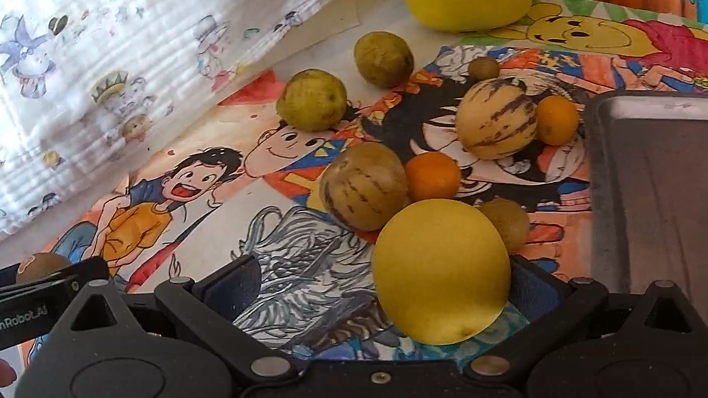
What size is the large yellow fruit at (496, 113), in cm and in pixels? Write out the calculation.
True span ≈ 4.9 cm
Endpoints: (496, 78), (496, 158)
Span in the image = 158 − 78 = 80 px
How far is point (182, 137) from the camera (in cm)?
33.8
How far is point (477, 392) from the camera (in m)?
0.050
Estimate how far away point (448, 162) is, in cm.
20.5
